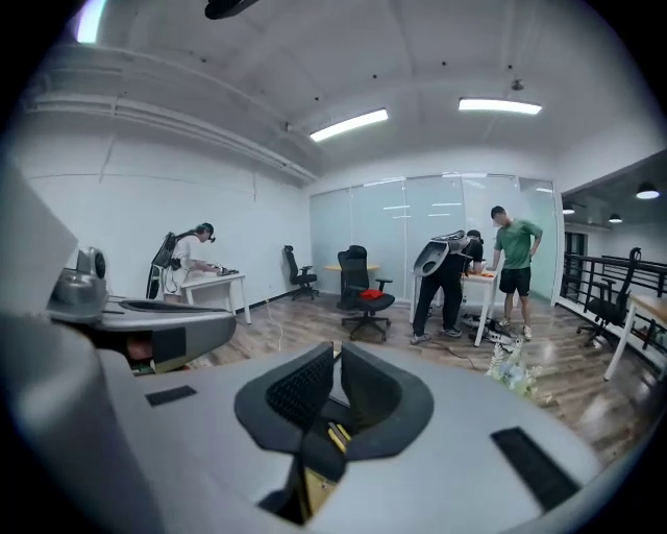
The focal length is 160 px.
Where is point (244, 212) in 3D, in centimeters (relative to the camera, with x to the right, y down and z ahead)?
(-165.7, -96.7, 249.4)

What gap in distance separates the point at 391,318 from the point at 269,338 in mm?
1722

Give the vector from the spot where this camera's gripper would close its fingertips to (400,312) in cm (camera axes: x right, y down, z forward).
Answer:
(105.2, 70.6, 233.9)

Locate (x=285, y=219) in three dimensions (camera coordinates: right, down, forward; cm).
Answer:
(-115.2, -103.3, 330.0)

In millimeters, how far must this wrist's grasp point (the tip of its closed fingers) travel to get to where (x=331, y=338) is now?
1883

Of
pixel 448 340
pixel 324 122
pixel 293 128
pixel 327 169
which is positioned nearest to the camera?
pixel 448 340

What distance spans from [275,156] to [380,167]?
2.01 meters

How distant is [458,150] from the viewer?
207.1 centimetres

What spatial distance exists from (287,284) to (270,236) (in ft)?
3.72

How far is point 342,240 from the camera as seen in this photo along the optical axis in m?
3.37

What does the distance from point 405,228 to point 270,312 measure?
2.85m

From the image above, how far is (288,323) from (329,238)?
2077mm

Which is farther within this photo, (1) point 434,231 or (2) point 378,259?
(2) point 378,259

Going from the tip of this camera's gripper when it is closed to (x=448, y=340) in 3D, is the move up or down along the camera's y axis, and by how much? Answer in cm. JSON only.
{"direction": "down", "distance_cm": 81.1}

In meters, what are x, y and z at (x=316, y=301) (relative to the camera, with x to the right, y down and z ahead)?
(-0.420, 0.711, 3.088)

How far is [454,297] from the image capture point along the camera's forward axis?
1452 mm

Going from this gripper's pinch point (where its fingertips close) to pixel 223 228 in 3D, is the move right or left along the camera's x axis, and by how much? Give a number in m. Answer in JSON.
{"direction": "left", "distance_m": 1.838}

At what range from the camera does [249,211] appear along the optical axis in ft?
8.46

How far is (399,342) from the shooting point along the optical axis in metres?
1.62

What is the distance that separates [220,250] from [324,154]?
3.16 m

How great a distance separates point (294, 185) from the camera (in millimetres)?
3465

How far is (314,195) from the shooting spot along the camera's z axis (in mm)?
3621

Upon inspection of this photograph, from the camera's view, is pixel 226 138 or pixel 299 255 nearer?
pixel 226 138

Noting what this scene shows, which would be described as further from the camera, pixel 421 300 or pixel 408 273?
pixel 408 273

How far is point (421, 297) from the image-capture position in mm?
1572

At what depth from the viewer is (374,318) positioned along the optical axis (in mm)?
2016

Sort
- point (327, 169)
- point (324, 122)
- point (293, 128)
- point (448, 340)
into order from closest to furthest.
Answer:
point (448, 340)
point (293, 128)
point (324, 122)
point (327, 169)
